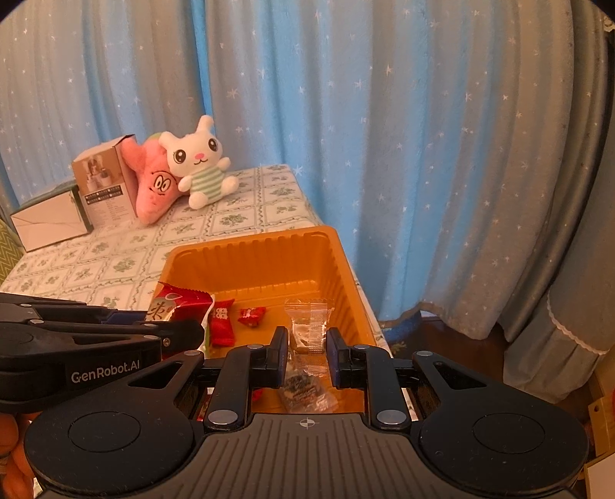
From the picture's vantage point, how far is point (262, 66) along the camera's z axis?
577 millimetres

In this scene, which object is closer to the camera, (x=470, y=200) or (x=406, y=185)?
(x=406, y=185)

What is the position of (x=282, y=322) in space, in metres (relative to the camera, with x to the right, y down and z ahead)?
(-0.027, 0.065, 0.326)

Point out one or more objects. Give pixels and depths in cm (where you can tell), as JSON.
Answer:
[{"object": "pink plush", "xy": [155, 184], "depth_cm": 54.2}, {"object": "clear-wrapped snack", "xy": [307, 326]}, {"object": "white bunny plush", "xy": [198, 162], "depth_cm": 52.0}, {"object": "small red candy", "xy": [251, 316], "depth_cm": 31.0}, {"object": "orange plastic tray", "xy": [250, 250], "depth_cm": 35.3}, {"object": "red packet", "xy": [220, 323], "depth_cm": 30.1}]

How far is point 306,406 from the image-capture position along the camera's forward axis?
22.2 cm

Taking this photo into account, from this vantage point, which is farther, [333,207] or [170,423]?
[333,207]

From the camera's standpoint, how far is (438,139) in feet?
2.31

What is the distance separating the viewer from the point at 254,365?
8.9 centimetres

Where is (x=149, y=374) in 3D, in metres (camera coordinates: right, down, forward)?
(-0.047, 0.032, 0.072)

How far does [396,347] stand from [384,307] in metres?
0.20

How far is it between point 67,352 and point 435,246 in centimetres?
106.3

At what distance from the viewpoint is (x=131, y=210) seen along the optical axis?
1.857 ft

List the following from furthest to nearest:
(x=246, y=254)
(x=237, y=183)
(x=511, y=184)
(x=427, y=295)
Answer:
(x=427, y=295)
(x=511, y=184)
(x=237, y=183)
(x=246, y=254)

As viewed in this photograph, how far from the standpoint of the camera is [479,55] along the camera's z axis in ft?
1.68

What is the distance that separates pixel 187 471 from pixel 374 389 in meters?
0.05

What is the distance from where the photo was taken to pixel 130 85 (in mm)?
616

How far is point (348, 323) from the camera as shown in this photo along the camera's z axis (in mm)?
252

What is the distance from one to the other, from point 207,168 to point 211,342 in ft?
1.26
